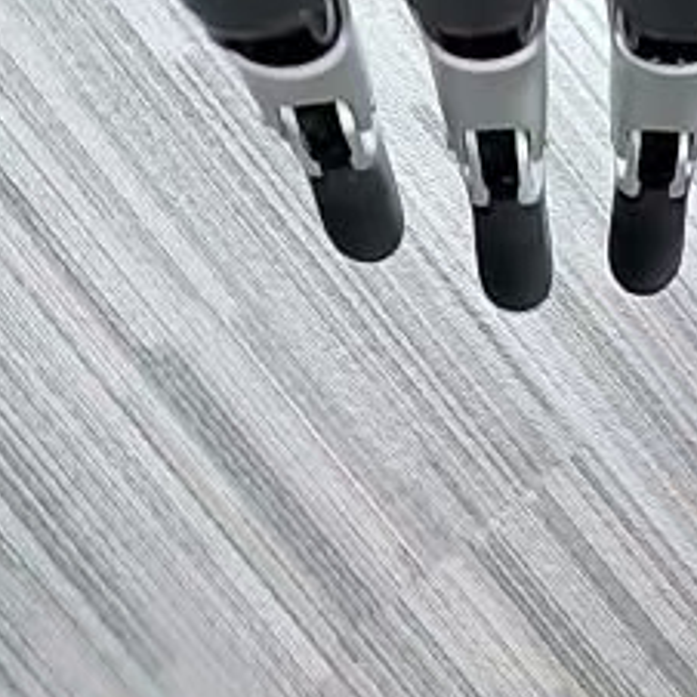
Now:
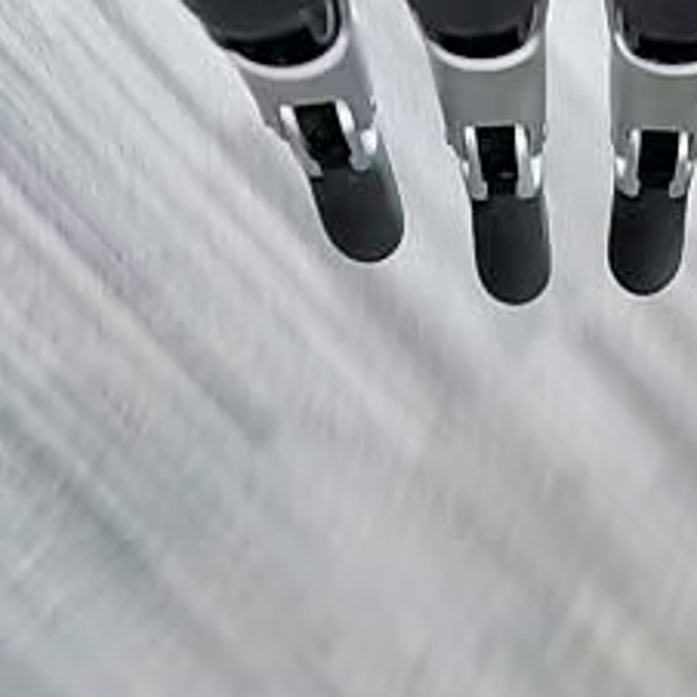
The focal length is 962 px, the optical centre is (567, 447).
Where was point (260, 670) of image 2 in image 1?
out of view
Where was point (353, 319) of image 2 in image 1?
[266, 549]
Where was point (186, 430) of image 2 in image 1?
[83, 664]
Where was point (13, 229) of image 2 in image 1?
out of view
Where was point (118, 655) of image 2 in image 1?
out of view
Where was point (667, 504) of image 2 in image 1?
out of view
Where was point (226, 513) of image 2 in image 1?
out of view
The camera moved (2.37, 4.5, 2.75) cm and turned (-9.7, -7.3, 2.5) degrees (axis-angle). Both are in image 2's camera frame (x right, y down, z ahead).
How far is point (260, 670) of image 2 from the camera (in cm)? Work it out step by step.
Same point in image 1: out of view, so can't triangulate
Depth by eye ≈ 54.0 cm
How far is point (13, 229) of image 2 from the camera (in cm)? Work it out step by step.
Same point in image 1: out of view, so can't triangulate
Depth by eye ≈ 54.2 cm
